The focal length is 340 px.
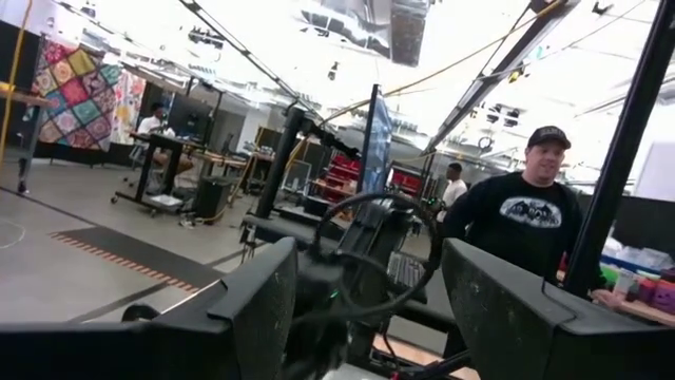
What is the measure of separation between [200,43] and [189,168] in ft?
6.24

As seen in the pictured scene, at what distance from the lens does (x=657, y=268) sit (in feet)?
6.62

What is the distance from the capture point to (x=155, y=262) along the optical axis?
2.86 metres

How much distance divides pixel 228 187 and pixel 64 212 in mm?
1773

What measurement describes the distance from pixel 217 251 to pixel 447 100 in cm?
340.3

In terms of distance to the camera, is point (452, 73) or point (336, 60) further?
point (336, 60)

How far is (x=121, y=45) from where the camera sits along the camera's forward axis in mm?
5236

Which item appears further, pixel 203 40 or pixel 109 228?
pixel 203 40

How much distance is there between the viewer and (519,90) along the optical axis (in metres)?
4.32

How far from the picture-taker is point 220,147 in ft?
17.47

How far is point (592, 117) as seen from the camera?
160.71 inches

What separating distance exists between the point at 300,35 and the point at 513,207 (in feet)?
12.06

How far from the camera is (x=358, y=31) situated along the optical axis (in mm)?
3835

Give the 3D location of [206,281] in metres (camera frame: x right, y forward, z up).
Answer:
(-1.097, 2.781, -0.720)

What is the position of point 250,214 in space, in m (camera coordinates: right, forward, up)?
(-0.303, 1.152, -0.073)

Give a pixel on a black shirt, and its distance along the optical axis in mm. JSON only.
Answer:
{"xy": [527, 215], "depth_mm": 1511}

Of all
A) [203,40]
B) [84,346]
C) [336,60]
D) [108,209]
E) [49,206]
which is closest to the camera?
[84,346]

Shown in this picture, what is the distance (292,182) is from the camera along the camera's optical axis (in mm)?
5823
